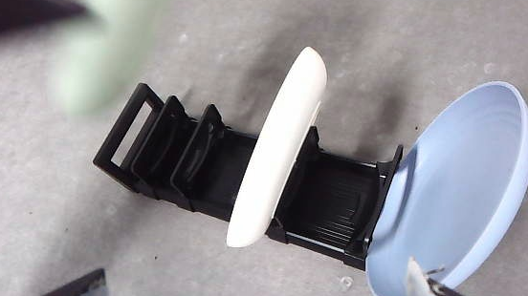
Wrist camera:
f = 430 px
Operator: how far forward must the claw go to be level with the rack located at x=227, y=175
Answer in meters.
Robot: 0.391
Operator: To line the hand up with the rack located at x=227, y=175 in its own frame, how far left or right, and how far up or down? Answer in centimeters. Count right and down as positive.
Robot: (-4.2, 9.3)
